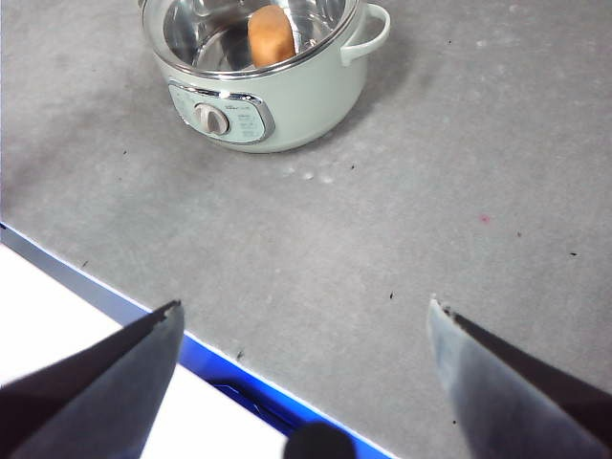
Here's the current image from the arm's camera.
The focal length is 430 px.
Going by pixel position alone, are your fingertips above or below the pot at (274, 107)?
Below.
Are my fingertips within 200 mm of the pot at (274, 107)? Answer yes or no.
No.
